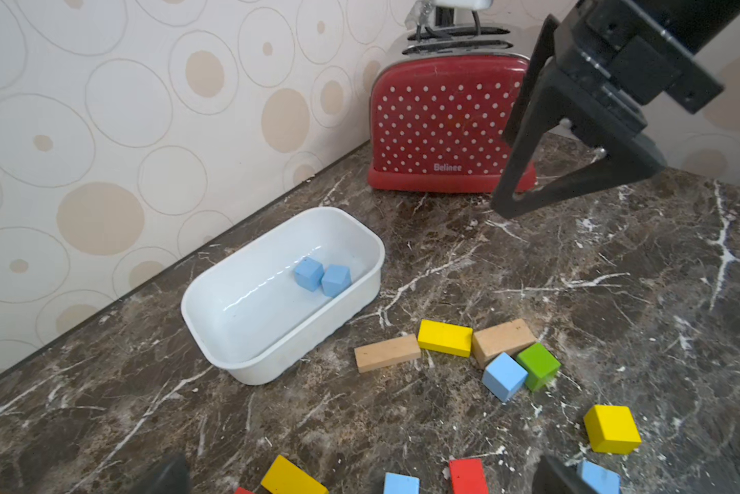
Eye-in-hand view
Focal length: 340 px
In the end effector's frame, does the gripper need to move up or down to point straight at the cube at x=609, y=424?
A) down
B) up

A)

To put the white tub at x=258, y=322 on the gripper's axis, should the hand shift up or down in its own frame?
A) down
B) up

A)

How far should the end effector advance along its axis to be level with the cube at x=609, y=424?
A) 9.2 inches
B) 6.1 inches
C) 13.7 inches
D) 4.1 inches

B)

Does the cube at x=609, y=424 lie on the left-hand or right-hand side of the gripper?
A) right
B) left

A)

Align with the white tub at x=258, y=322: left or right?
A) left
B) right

A)

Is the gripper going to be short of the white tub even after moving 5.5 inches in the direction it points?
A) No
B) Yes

B)

